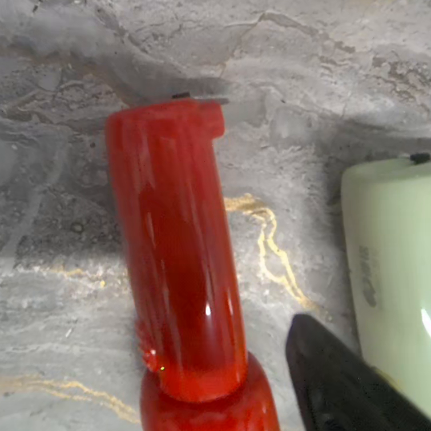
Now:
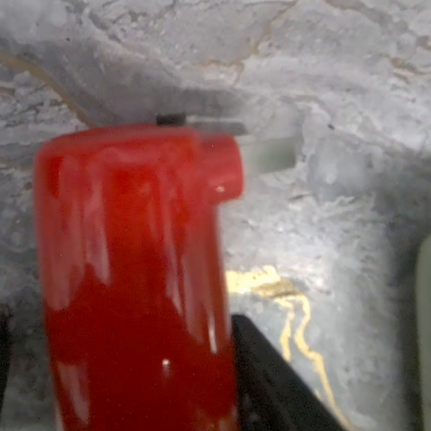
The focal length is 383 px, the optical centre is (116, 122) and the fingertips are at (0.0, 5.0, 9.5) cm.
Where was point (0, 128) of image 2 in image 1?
[74, 109]
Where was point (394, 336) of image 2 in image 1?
[333, 238]
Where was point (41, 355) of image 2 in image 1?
[104, 254]
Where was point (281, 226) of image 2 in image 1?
[254, 167]
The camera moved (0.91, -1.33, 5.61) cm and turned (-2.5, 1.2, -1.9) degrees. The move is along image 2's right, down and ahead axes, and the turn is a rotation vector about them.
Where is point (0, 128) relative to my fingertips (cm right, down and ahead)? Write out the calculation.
In image 1: (74, 109)
Lens distortion: small
Without the rotation = (74, 109) rotated by (2.5, -1.2, 1.9) degrees = (66, 91)
Parallax in x = 66 - 0 = 66 px
Pixels from centre = 66 - 116 = -50 px
Depth = (focal length * move right - pixels from centre * move ahead) / parallax = (383 * 0.91 - (-50) * 5.61) / 66 = (348.53 - (-280.5)) / 66 = 629.03 / 66 = 9.5 cm
Right of the camera = (x - centre x) * depth / focal length = (0 - 116) * 9.5 / 383 = -2.9 cm
Down from the camera = (y - centre y) * depth / focal length = (128 - 122) * 9.5 / 383 = 0.1 cm
Offset = (right, down, depth) - fingertips = (-2.9, 0.1, 9.5) - (0.0, 5.0, 9.5) = (-2.9, -4.9, 0.0) cm
Would closing now pinch that exact spot? no
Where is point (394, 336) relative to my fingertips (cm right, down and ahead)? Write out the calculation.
In image 1: (333, 238)
Lens distortion: small
Without the rotation = (333, 238) rotated by (2.5, -1.2, 1.9) degrees = (316, 226)
Parallax in y = 226 - 336 = -110 px
Pixels from centre = 226 - 122 = 104 px
Depth = (focal length * move down - pixels from centre * move ahead) / parallax = (383 * (-1.33) - 104 * 5.61) / (-110) = (-509.39 - 583.44) / (-110) = -1092.83 / (-110) = 9.9 cm
Right of the camera ~ 7.2 cm
Down from the camera ~ 5.2 cm
Offset = (right, down, depth) - fingertips = (7.2, 5.2, 9.9) - (0.0, 5.0, 9.5) = (7.2, 0.2, 0.4) cm
Would closing now pinch that exact spot? no
